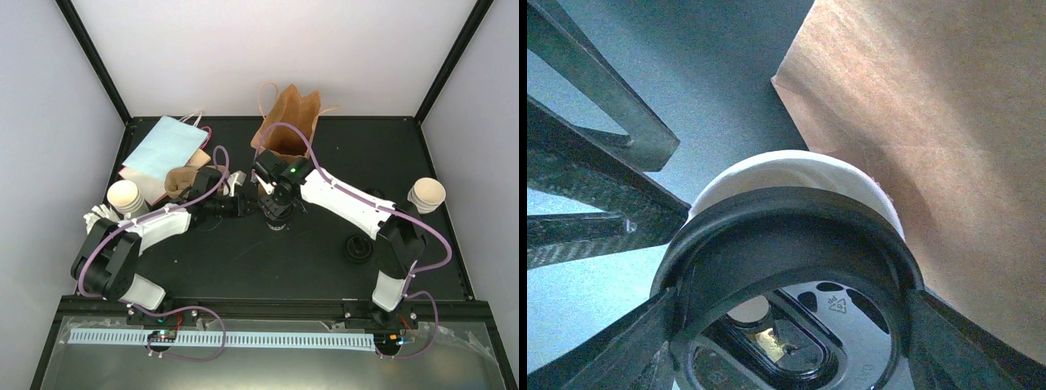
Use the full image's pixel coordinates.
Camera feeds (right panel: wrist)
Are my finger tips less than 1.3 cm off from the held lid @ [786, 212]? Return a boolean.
False
